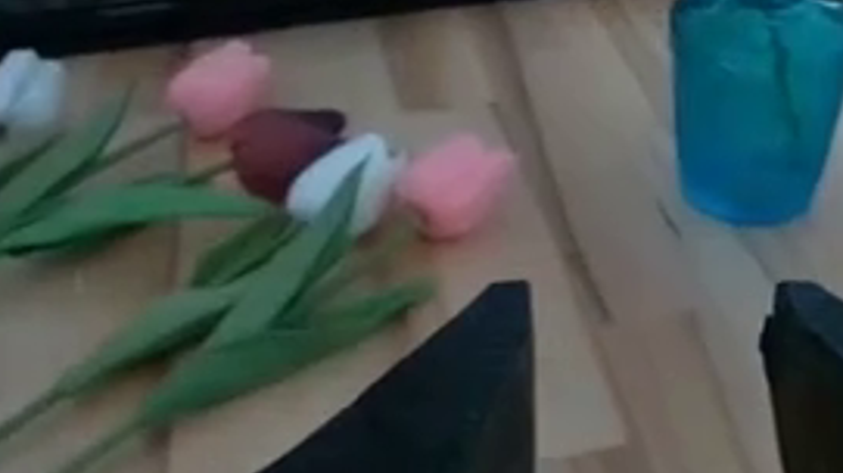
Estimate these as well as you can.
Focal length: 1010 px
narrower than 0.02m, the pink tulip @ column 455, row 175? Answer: Nope.
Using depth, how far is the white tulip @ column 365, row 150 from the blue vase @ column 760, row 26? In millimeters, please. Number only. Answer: 151
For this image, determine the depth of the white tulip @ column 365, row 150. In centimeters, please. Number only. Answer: 37.5
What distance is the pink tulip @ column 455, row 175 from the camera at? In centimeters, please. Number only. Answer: 37.7
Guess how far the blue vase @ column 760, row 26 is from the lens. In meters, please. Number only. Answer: 0.359
